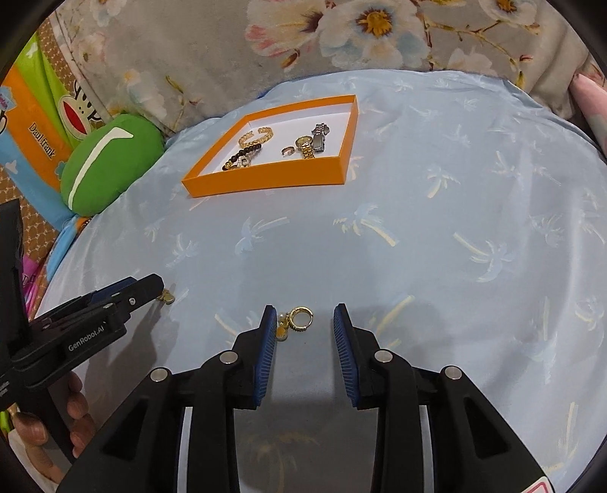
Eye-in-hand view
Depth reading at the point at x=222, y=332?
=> Approximately 14.4 centimeters
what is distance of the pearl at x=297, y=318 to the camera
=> Approximately 13.9 centimeters
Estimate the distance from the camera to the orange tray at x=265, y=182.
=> Approximately 23.6 centimeters
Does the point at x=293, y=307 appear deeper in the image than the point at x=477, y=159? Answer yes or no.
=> No
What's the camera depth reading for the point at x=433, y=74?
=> Approximately 31.0 centimeters
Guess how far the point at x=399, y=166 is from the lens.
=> Approximately 21.3 centimeters
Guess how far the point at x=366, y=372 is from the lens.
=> Approximately 7.3 centimeters
